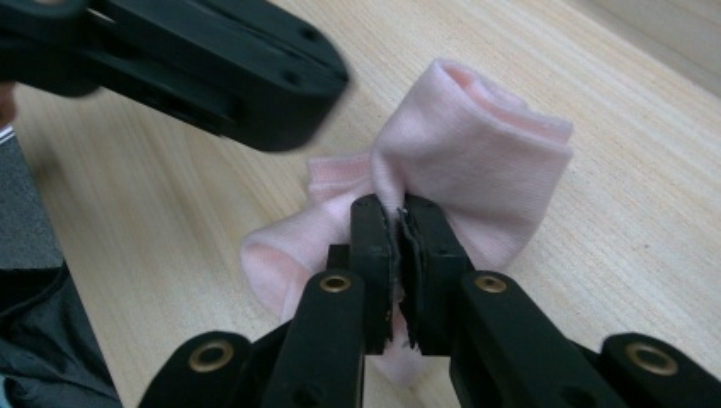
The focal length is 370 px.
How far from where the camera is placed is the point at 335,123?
0.147m

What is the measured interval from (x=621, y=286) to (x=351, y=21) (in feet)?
0.477

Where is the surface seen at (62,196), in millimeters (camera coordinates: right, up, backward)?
(-124, 3, -153)

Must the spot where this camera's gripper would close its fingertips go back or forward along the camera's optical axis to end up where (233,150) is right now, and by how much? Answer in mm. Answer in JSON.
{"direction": "forward", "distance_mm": 37}

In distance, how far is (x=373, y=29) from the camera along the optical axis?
0.527 ft

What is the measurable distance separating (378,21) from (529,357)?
0.152m

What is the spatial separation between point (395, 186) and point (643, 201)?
8.9cm

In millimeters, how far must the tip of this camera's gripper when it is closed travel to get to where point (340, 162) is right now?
24

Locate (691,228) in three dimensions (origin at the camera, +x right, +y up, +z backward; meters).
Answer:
(0.103, -0.008, -0.114)

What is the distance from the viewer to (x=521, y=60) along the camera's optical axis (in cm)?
14.4

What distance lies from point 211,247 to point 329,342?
0.097 m

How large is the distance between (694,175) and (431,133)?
104mm

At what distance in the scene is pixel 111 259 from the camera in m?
0.140

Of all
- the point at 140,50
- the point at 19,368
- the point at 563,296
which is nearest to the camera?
the point at 140,50

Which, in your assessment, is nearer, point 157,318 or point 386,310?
point 386,310

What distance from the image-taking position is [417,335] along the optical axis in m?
0.072

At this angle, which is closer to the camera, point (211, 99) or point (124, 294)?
point (211, 99)

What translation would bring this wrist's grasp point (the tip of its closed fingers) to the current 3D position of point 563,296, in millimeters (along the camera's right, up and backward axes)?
(54, -22, 0)

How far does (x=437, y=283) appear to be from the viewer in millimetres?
70

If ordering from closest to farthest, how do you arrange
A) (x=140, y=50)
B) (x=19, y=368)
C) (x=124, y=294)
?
(x=140, y=50), (x=124, y=294), (x=19, y=368)

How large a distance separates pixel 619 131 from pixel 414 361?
0.105 meters

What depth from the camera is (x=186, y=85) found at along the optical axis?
67mm

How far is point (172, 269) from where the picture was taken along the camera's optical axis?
13.5cm

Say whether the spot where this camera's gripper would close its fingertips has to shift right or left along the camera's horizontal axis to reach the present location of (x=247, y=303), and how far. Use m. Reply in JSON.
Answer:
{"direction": "left", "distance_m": 0.047}

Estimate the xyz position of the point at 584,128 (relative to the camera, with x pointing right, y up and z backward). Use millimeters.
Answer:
(80, 27, -130)

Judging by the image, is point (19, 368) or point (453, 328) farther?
point (19, 368)

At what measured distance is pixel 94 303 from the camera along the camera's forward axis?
0.134 meters
